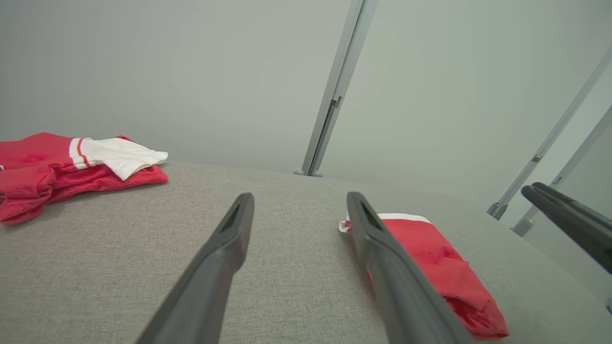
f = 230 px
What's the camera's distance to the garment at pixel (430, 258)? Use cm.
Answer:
27.8 cm
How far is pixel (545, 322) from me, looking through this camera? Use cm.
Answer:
30.3 cm
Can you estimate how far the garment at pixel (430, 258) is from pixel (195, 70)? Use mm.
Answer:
637 mm
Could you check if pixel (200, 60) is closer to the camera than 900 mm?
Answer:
yes
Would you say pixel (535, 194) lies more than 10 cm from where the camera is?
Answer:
yes
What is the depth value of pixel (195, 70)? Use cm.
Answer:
57.4 cm
